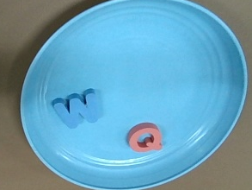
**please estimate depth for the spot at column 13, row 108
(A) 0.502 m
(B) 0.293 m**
(B) 0.293 m

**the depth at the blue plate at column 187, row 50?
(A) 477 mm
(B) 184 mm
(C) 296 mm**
(C) 296 mm

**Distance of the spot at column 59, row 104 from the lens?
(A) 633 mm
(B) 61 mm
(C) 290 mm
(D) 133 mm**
(C) 290 mm

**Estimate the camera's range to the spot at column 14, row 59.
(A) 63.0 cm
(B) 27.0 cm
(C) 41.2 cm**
(B) 27.0 cm

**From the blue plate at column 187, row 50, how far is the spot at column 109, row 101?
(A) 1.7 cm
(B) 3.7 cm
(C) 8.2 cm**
(C) 8.2 cm

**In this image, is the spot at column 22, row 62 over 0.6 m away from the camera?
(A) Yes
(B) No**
(B) No

